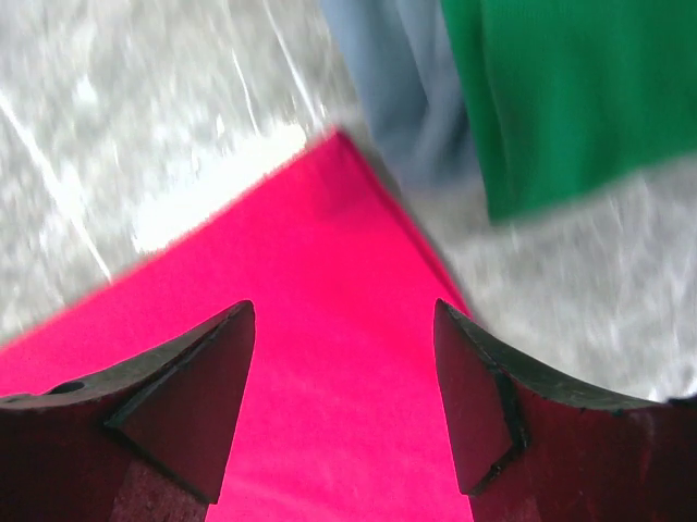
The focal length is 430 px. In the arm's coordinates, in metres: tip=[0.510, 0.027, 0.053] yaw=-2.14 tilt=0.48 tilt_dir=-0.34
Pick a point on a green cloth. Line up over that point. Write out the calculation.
Green cloth: at (579, 87)
Going straight down, the gripper lands at: (355, 269)
Error right in the picture ~ 0.053 m
Error up in the picture ~ 0.074 m
Picture right, in the arm's axes = (cos(yaw), sin(yaw)) = (cos(-2.14), sin(-2.14)) = (-0.539, -0.842)
Picture up, in the arm's axes = (-sin(yaw), cos(yaw)) = (0.842, -0.539)
Move = error right * picture right + error up * picture up = 0.053 * (-0.539, -0.842) + 0.074 * (0.842, -0.539) = (0.034, -0.085) m
Goal = tip + move = (0.510, 0.027) + (0.034, -0.085) = (0.544, -0.058) m
Length of the move = sqrt(0.034**2 + (-0.085)**2) = 0.092 m
Lined up before the move (within 0.02 m)? 0.092 >= 0.02, so no
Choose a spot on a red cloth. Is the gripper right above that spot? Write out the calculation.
Red cloth: at (342, 435)
Going straight down, the gripper lands at: (355, 269)
Error right in the picture ~ -0.007 m
Error up in the picture ~ -0.095 m
Picture right, in the arm's axes = (cos(yaw), sin(yaw)) = (cos(-2.14), sin(-2.14)) = (-0.539, -0.842)
Picture up, in the arm's axes = (-sin(yaw), cos(yaw)) = (0.842, -0.539)
Move = error right * picture right + error up * picture up = -0.007 * (-0.539, -0.842) + (-0.095) * (0.842, -0.539) = (-0.076, 0.057) m
Goal = tip + move = (0.510, 0.027) + (-0.076, 0.057) = (0.434, 0.084) m
Length of the move = sqrt((-0.076)**2 + 0.057**2) = 0.095 m
Lined up (within 0.02 m)? 0.095 >= 0.02, so no
